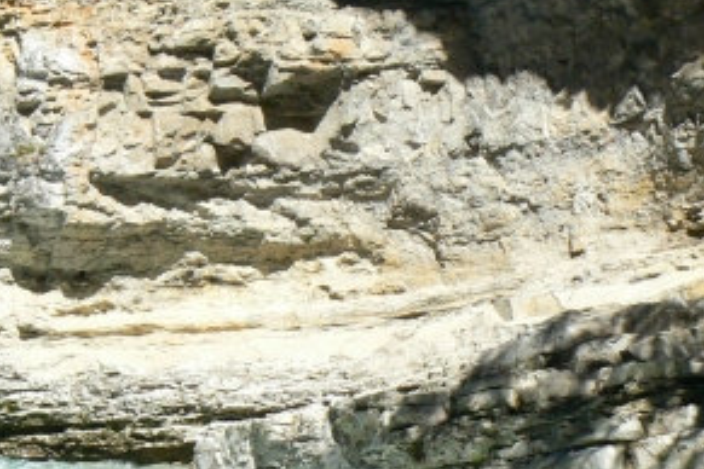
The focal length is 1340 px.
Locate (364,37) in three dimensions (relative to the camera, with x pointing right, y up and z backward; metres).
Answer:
(0.13, 2.30, -15.86)

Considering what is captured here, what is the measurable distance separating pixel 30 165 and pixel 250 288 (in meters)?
2.87

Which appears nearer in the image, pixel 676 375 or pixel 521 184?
pixel 676 375

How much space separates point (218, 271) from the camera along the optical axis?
15313 millimetres

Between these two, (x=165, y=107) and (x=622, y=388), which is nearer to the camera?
(x=622, y=388)

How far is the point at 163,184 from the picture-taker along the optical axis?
15359mm

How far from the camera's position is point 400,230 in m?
15.4

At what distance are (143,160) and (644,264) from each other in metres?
5.67

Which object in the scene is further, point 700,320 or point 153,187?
point 153,187

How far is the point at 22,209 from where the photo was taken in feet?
49.2

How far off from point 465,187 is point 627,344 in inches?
347

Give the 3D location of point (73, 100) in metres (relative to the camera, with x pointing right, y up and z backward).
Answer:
(-3.28, 1.58, -15.75)

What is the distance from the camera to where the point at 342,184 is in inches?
609

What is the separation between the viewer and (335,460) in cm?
726

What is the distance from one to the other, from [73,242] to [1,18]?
3144 millimetres

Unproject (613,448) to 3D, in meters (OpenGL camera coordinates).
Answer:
(1.21, -1.00, -6.27)

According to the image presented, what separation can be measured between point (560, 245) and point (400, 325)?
199 cm

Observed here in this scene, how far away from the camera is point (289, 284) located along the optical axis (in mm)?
15252

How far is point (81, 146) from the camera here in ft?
50.1

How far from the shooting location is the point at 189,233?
1529cm

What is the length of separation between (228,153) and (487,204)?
3.02 m
